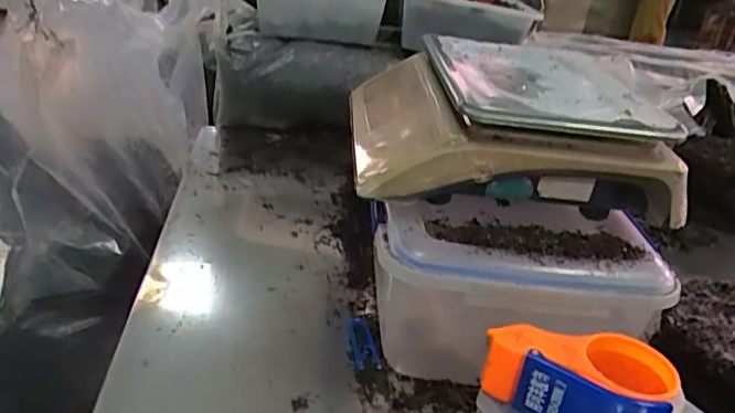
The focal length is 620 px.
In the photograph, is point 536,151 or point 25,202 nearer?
point 536,151

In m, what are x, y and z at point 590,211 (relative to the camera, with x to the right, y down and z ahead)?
(0.251, 0.006, 0.691)

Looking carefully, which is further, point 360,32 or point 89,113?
point 360,32

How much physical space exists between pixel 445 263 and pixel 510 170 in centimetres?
12.0

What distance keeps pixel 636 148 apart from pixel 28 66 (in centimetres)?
97.8

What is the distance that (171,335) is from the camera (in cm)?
68.0

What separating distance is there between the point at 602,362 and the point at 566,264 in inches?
3.78

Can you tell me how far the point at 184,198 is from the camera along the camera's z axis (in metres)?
0.977

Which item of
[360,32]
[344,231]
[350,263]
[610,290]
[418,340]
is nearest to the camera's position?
[610,290]

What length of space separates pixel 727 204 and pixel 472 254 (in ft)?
2.402

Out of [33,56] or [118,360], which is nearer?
[118,360]

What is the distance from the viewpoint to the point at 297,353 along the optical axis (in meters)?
0.669

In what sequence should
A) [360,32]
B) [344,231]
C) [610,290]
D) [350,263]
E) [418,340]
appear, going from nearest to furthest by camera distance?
1. [610,290]
2. [418,340]
3. [350,263]
4. [344,231]
5. [360,32]

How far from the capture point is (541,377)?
0.506 m

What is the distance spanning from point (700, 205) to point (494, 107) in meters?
0.680

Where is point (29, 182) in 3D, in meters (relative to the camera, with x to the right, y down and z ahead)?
(-0.559, -0.039, 1.017)

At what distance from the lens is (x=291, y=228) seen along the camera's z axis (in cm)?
92.6

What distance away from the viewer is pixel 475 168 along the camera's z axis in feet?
2.131

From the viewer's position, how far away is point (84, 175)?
3.194 feet

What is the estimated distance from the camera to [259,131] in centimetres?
117.7

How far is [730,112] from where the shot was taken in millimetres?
1397

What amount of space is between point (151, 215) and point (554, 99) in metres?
0.660

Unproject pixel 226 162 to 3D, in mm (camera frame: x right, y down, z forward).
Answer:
(-245, -76, 1073)
